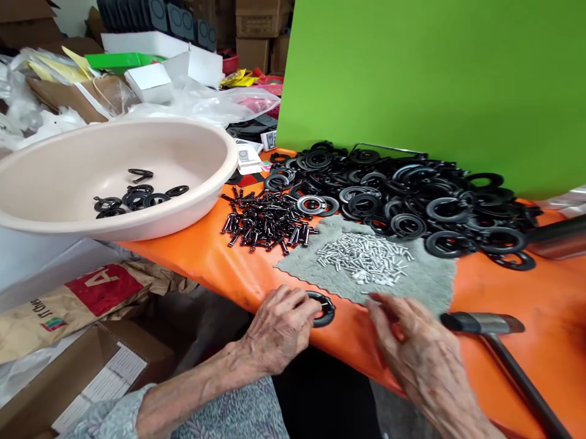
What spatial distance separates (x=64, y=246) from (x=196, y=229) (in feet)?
1.759

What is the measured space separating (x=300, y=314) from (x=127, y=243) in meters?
0.341

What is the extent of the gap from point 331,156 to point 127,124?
1.565 feet

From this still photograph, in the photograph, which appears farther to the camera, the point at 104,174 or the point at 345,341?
the point at 104,174

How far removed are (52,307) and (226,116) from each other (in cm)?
81.8

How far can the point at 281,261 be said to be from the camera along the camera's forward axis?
1.095 feet

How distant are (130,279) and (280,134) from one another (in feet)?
2.497

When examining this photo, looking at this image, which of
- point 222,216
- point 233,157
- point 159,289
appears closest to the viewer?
point 233,157

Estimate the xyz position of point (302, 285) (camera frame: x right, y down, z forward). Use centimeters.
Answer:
(1.2, 13.6, 31.3)

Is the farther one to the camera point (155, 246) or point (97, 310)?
point (97, 310)

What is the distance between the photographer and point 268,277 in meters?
0.310

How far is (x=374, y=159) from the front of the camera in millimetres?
498

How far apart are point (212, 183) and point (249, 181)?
232 millimetres

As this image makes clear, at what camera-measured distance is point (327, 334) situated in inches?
10.88

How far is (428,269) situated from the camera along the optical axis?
0.387m

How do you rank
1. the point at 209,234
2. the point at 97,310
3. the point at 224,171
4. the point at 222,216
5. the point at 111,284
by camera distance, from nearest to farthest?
the point at 224,171, the point at 209,234, the point at 222,216, the point at 97,310, the point at 111,284

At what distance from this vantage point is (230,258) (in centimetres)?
31.9

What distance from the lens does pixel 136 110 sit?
0.386m

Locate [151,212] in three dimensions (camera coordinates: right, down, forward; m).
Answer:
(-0.167, -0.011, 0.193)

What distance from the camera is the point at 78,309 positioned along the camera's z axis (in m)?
0.383

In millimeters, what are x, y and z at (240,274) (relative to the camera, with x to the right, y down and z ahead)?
(-86, 120, 304)

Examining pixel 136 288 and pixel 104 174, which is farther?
pixel 136 288

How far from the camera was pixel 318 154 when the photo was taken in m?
0.500
